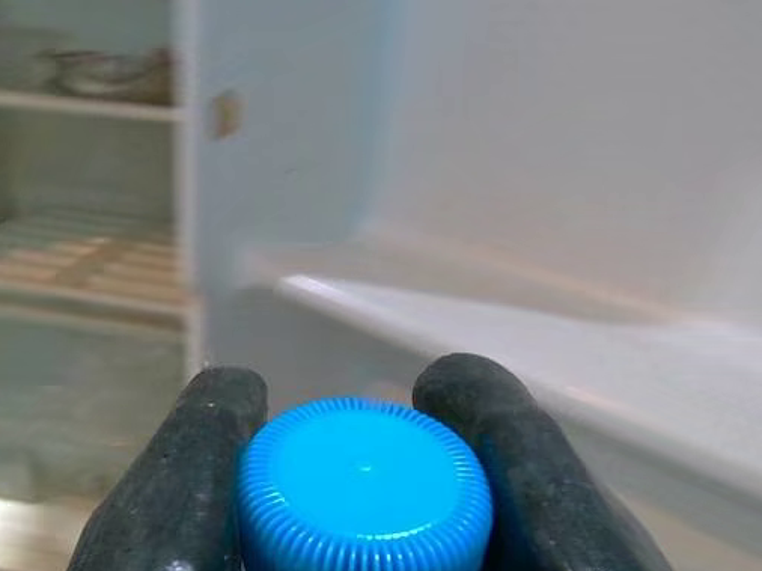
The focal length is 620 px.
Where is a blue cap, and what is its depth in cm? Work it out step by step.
Pixel: (365, 497)
Endpoints: (238, 508), (484, 552)
Size in the image = √((484 - 238)² + (552 - 508)²) = 250 px
Actual size ≈ 2.7 cm
Depth = focal length × actual size / size in the image = 620 × 2.7 / 250 = 6.7 cm
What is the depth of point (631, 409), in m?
0.166
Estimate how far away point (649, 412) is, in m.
0.164
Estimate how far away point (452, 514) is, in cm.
6.5
